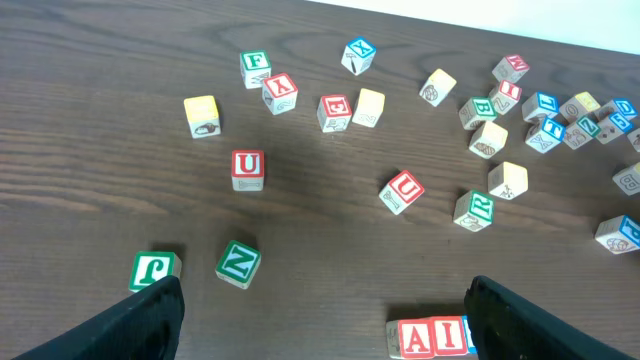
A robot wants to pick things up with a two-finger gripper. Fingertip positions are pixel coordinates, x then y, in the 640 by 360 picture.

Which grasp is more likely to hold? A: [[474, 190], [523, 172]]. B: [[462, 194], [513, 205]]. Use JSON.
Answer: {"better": "A", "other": "slips"}

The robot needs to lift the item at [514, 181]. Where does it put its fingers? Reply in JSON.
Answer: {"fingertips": [[477, 185], [526, 197]]}

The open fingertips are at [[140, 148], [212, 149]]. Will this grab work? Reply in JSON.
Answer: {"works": false, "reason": "misses"}

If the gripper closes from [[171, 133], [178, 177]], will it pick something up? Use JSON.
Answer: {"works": false, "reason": "misses"}

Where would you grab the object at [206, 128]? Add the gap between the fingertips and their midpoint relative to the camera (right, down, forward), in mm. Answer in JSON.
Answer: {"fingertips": [[178, 126], [228, 118]], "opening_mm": 52, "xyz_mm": [-128, -64, 351]}

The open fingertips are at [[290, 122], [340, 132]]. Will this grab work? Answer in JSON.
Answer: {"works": false, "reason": "finger_hits_object"}

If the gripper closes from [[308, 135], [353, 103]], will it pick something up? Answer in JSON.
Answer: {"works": false, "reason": "blocked"}

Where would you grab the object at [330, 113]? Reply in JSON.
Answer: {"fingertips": [[320, 93], [344, 145]]}

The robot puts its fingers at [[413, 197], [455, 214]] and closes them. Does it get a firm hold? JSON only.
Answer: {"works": false, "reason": "finger_hits_object"}

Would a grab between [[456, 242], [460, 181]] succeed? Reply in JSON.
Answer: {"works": true}

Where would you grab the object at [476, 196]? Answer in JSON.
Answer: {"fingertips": [[448, 233], [474, 187]]}

